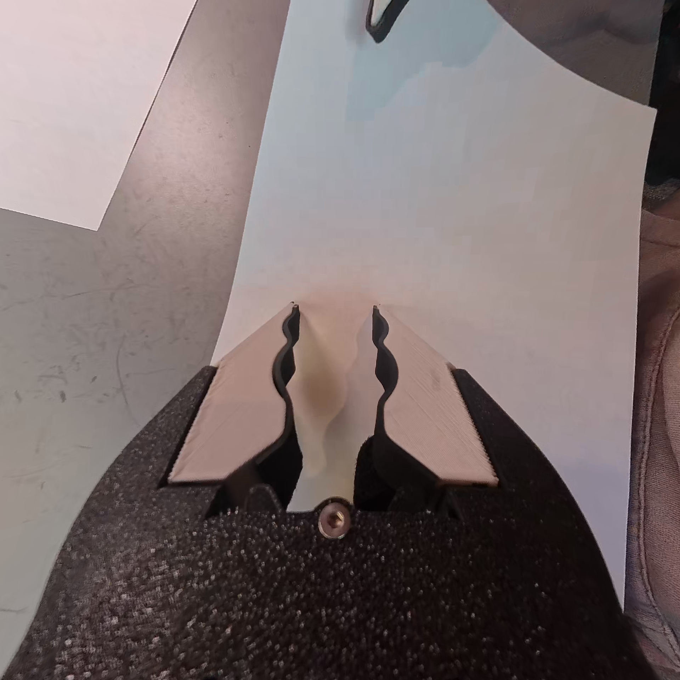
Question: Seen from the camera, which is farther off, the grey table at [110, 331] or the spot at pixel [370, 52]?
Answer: The spot at pixel [370, 52]

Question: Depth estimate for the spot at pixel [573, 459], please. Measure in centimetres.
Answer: Roughly 14.6 cm

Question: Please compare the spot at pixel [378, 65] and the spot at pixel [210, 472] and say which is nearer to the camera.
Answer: The spot at pixel [210, 472]

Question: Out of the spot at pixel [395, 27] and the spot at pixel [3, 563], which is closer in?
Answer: The spot at pixel [3, 563]

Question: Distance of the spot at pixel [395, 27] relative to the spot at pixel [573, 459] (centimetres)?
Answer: Roughly 28.3 cm

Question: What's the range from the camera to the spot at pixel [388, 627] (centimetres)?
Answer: Roughly 4.0 cm

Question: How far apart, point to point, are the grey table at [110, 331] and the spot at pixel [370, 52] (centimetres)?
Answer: Roughly 23.2 cm

